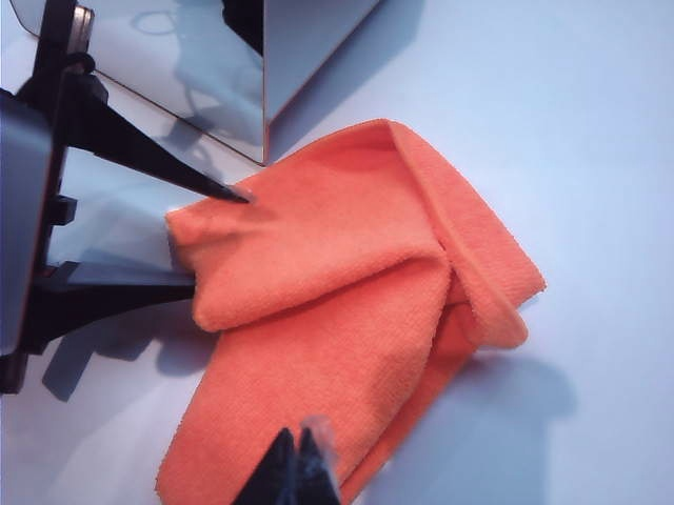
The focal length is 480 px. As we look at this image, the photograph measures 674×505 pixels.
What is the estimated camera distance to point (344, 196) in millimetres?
252

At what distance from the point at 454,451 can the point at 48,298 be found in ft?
0.627

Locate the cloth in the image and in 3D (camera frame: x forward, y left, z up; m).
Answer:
(348,305), at (0.216, -0.002, -0.025)

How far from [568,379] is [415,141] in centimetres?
14.3

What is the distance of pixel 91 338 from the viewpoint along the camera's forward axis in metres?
0.253

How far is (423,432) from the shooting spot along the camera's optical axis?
0.776 ft

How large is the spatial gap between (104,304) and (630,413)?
251mm

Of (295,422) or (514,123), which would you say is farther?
(514,123)

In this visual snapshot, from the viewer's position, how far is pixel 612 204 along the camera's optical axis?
27.3 cm

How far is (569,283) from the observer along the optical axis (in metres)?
0.259

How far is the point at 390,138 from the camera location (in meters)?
0.241

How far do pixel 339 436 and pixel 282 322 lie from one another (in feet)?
0.189

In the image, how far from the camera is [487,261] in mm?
206

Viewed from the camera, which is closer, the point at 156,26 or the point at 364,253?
the point at 364,253

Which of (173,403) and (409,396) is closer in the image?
(409,396)

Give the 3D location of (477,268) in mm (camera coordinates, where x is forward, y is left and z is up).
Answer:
(201, -57, -7)

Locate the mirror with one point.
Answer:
(179,84)

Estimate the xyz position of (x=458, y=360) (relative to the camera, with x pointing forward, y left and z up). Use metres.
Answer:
(0.240, -0.058, -0.055)

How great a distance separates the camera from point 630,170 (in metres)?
0.279
